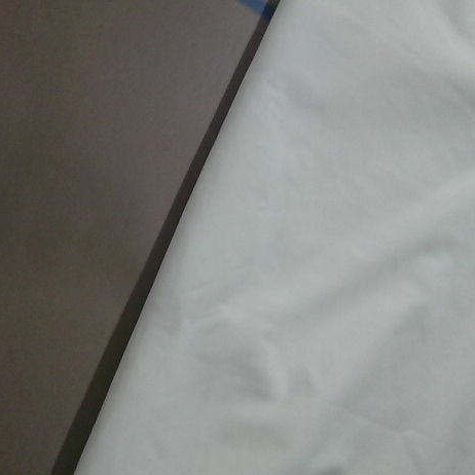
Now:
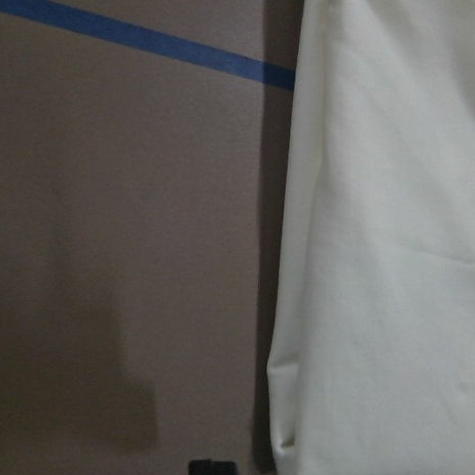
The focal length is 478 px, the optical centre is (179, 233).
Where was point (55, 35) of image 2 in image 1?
out of view
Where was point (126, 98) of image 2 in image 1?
out of view
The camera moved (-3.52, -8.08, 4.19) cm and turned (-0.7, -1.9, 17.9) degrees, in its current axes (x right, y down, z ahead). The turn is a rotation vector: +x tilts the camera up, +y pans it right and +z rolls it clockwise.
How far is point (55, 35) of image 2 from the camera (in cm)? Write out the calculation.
Match in image 1: out of view, so can't triangulate
Depth by eye: about 18.6 cm
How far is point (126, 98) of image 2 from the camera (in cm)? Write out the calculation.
Match in image 1: out of view, so can't triangulate
Depth by eye: about 19.1 cm
